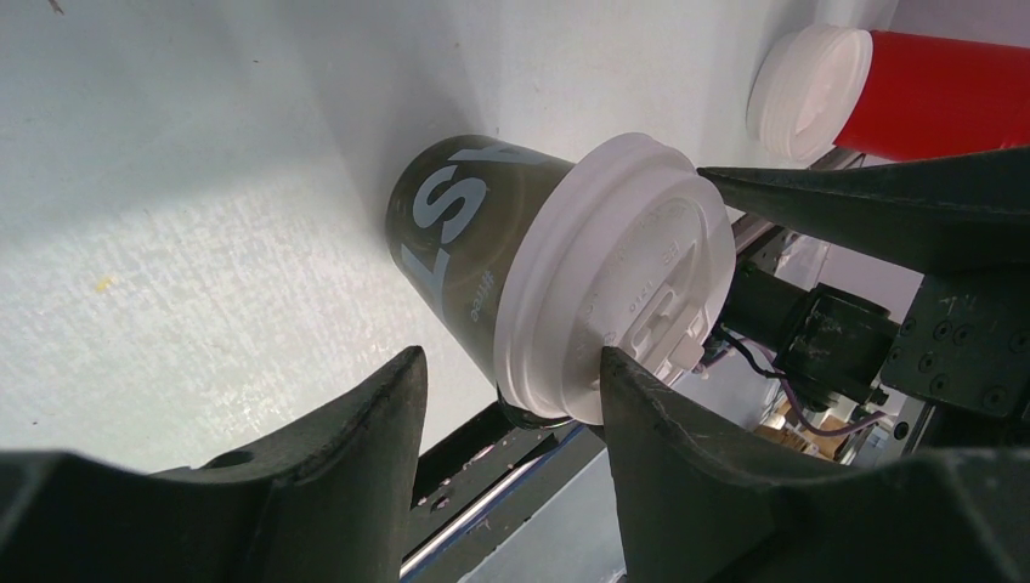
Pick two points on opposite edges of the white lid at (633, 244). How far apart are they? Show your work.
Physical span ≈ 7.9 cm
Opposite edges: (562, 416), (673, 149)
Span in the image = √((673 - 562)² + (416 - 149)²) = 289 px
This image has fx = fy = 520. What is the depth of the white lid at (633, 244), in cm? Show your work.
Depth = focal length × physical span / span in the image = 520 × 7.9 / 289 = 14.2 cm
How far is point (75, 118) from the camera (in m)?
0.129
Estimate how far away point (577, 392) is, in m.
0.147
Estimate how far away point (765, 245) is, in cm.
50.5
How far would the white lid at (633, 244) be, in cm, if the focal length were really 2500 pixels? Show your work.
Depth = focal length × physical span / span in the image = 2500 × 7.9 / 289 = 68.3 cm
